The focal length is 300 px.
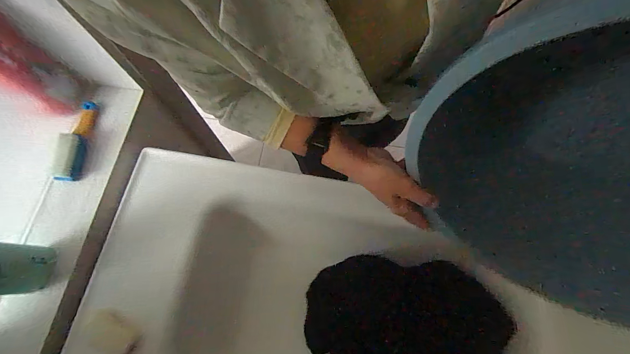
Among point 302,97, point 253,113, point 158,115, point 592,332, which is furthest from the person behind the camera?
point 158,115

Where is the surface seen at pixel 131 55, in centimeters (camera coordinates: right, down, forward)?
(-32.1, -21.4, 51.8)

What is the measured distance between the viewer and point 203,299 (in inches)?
22.75

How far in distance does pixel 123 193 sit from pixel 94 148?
0.338 feet

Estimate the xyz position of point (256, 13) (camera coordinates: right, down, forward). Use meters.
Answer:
(-0.040, -0.113, 0.205)

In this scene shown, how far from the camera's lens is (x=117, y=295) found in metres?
0.48

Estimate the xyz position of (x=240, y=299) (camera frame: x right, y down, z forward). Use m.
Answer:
(-0.158, 0.258, 0.623)

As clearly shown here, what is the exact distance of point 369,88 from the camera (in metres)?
0.26

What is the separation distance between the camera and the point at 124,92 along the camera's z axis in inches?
22.52

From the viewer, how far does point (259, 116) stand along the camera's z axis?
1.218 ft

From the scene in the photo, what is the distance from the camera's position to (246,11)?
0.20 meters

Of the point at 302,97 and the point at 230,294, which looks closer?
the point at 302,97

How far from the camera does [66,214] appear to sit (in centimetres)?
54.8

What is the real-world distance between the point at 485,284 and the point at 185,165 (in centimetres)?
62.2

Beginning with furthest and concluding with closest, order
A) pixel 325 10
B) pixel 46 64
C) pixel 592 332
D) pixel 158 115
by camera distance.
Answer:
pixel 158 115 → pixel 46 64 → pixel 592 332 → pixel 325 10

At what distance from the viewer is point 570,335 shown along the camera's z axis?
464 millimetres

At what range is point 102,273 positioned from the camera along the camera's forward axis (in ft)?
1.61

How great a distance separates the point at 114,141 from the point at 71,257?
232mm

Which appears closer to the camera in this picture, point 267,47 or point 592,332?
point 267,47

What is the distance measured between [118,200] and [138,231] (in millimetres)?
69

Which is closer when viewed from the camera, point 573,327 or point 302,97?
point 302,97

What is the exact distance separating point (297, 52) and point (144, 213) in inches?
17.95

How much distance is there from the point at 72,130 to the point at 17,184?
12.9 cm
